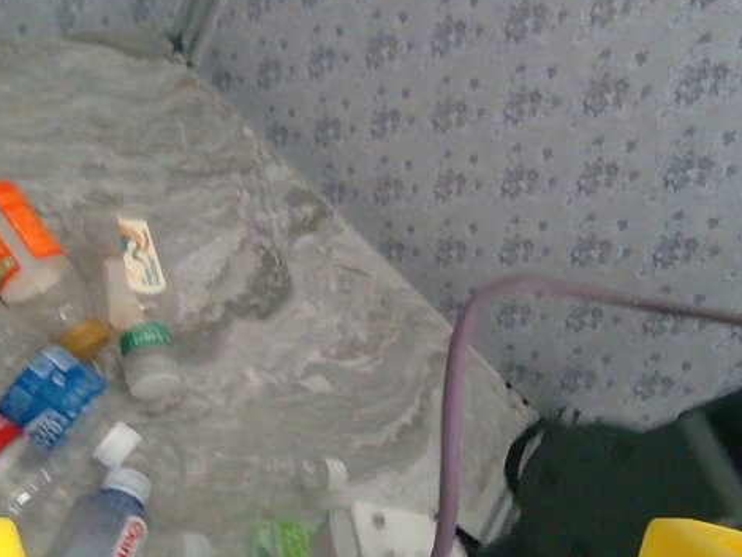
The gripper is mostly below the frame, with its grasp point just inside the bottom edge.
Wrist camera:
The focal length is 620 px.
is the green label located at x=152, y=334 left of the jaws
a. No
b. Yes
b. Yes
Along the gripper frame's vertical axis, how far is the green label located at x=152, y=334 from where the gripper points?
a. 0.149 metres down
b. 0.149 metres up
a. 0.149 metres down
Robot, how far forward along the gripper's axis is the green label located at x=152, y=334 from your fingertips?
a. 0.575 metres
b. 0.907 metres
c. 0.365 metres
c. 0.365 metres
